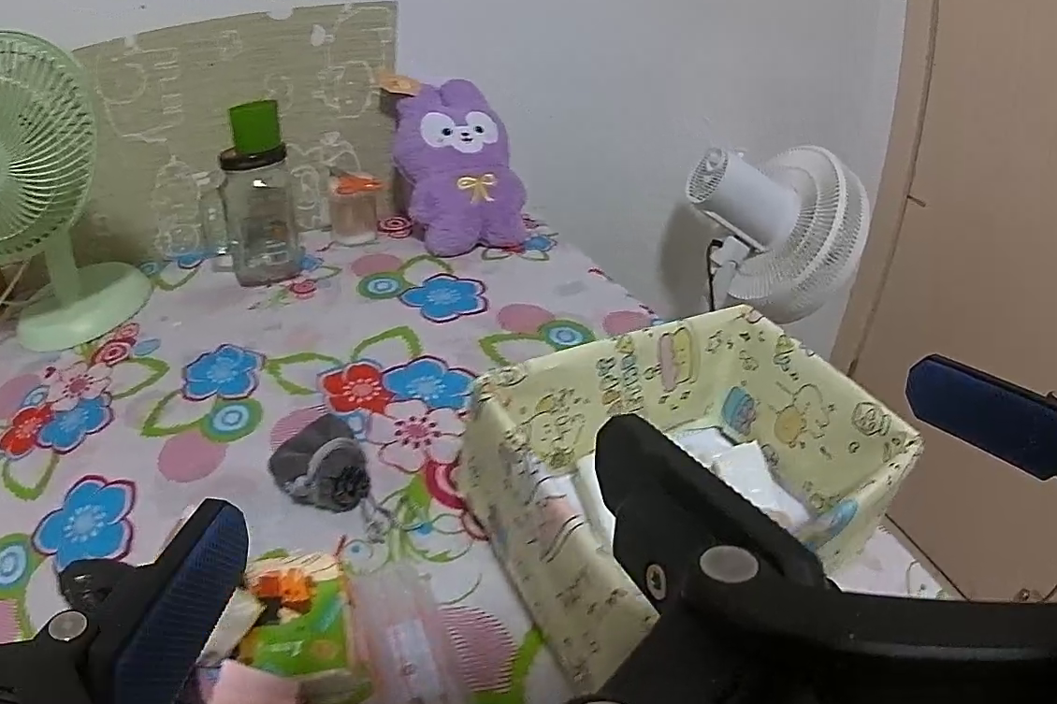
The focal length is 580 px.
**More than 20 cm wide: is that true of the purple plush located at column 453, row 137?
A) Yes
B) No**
B

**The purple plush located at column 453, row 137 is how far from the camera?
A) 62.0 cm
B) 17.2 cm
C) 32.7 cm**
A

